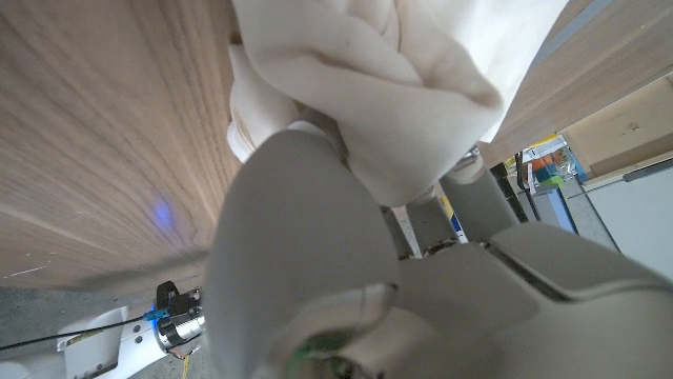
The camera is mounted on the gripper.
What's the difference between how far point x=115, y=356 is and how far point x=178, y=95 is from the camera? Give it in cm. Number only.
17.3
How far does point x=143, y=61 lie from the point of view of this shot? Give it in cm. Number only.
9.5
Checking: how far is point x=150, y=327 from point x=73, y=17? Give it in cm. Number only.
33.4
